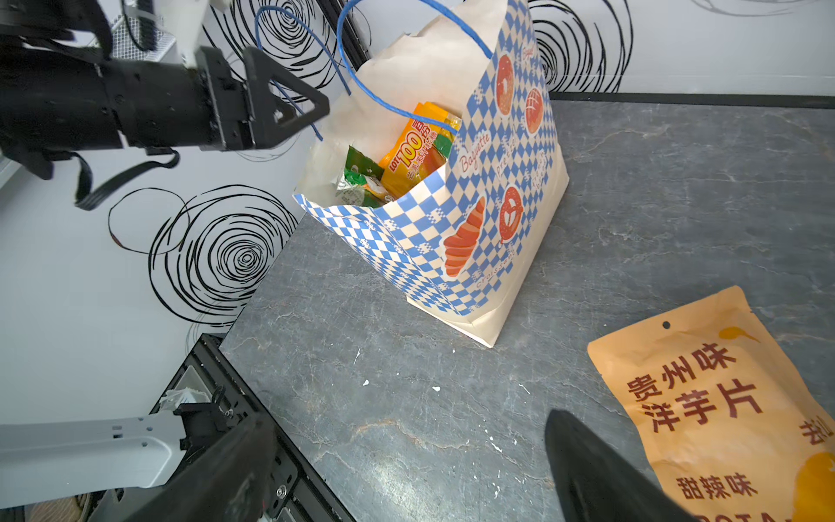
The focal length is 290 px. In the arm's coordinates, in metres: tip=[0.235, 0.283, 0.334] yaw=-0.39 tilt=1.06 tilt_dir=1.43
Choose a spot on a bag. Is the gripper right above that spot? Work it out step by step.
Bag: at (703, 379)
Going straight down, the gripper lands at: (515, 439)
Error right in the image ~ 0.186 m
Error up in the image ~ 0.044 m
Image right, in the arm's axes = (cos(yaw), sin(yaw)) = (cos(-0.39), sin(-0.39)) = (0.925, -0.380)
Image up, in the arm's axes = (-sin(yaw), cos(yaw)) = (0.380, 0.925)
Move = error right * image right + error up * image up = 0.186 * (0.925, -0.380) + 0.044 * (0.380, 0.925) = (0.189, -0.030) m
Target = tip + move = (0.235, 0.283) + (0.189, -0.030) = (0.424, 0.253) m
Distance to move = sqrt(0.189**2 + (-0.030)**2) = 0.191 m
Lined up (within 0.02 m)? 0.191 >= 0.02, so no
